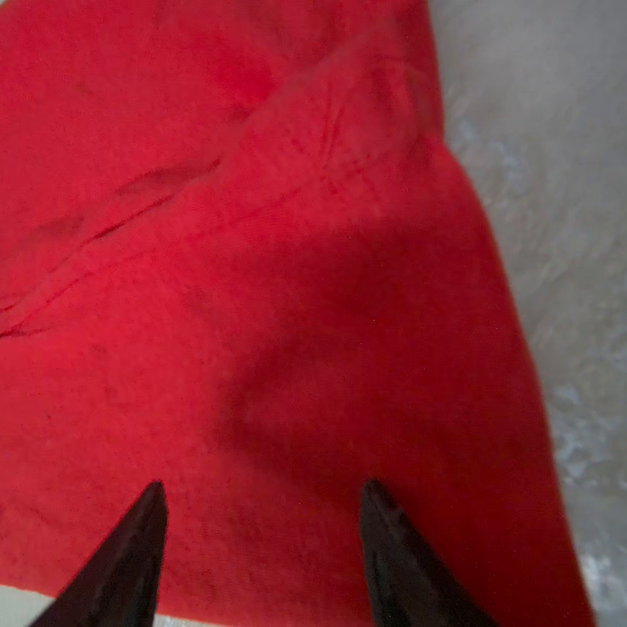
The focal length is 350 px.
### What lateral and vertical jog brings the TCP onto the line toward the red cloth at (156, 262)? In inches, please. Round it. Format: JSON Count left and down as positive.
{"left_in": 1, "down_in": -2}

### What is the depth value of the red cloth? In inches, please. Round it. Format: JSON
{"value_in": 5}

